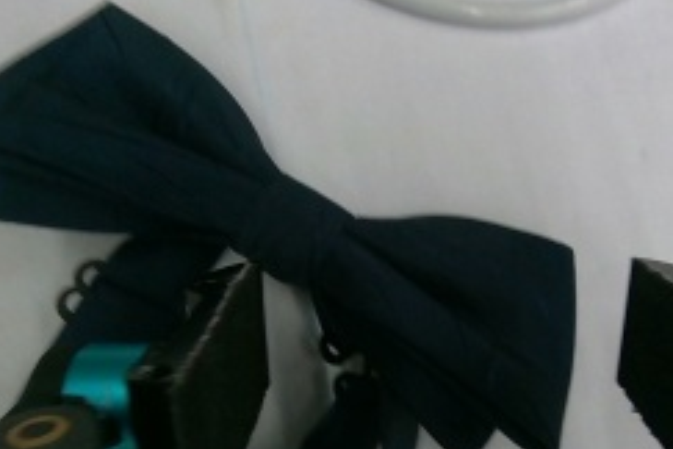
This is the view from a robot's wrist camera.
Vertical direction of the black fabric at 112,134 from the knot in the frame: up
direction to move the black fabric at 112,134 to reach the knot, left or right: right
